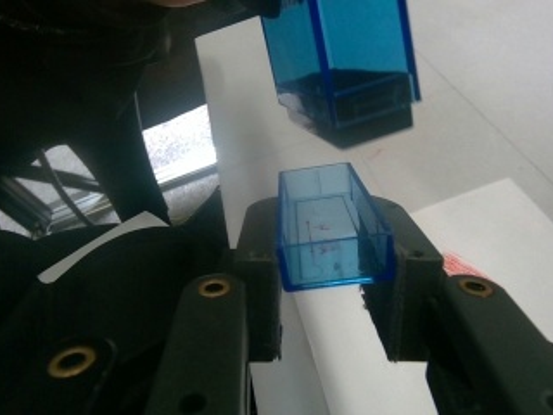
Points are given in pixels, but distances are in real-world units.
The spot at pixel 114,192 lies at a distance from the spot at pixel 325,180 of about 384 millimeters.
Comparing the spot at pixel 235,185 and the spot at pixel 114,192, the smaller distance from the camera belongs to the spot at pixel 235,185.
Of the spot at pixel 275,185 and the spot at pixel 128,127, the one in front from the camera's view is the spot at pixel 275,185.
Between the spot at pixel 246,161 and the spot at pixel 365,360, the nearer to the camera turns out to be the spot at pixel 365,360.
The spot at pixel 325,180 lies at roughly 125 millimeters from the camera.
